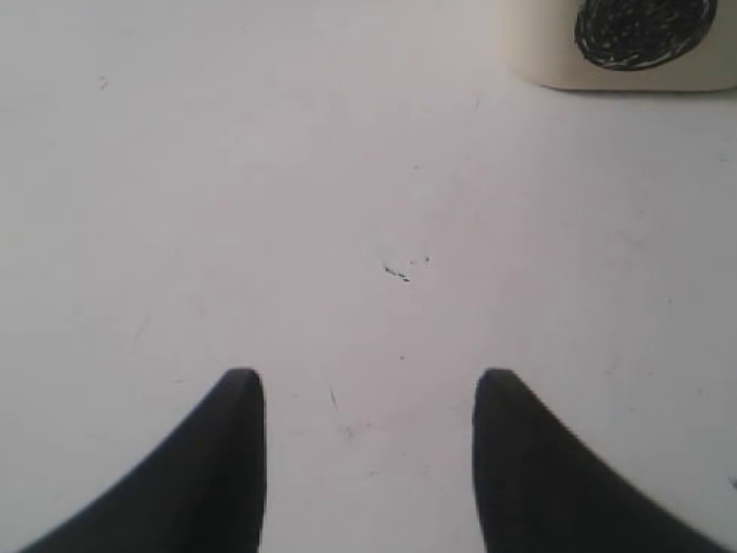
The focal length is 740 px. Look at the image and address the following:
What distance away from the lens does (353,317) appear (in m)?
0.307

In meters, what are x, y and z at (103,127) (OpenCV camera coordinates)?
(-0.152, -0.085, 0.420)

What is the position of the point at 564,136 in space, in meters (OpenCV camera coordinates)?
(0.103, -0.074, 0.389)

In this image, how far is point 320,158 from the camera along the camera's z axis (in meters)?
0.386

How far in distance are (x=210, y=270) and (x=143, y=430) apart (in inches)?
3.21

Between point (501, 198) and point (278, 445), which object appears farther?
point (501, 198)

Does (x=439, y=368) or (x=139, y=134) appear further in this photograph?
(x=139, y=134)

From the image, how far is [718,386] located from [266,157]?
23.7 cm

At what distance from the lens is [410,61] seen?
45.4 cm

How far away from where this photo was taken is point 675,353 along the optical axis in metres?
0.286

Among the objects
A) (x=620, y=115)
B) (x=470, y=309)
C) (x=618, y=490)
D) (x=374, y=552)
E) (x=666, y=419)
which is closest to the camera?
(x=618, y=490)

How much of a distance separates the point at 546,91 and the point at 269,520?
28.4 cm

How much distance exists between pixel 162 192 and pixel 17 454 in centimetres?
14.9

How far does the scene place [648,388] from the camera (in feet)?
0.905

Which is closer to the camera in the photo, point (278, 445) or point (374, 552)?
point (374, 552)

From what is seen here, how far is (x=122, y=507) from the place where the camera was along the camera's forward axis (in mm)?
79

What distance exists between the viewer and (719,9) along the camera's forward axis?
0.362 metres

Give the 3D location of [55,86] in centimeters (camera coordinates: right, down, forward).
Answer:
(-19.5, -11.8, 45.5)

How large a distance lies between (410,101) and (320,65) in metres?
0.072

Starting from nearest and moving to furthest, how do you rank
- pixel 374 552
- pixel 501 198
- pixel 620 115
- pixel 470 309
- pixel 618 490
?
pixel 618 490 < pixel 374 552 < pixel 470 309 < pixel 501 198 < pixel 620 115

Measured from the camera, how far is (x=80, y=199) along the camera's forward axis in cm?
37.3

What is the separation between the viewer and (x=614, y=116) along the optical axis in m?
0.399

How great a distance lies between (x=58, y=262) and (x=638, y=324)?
0.831 feet
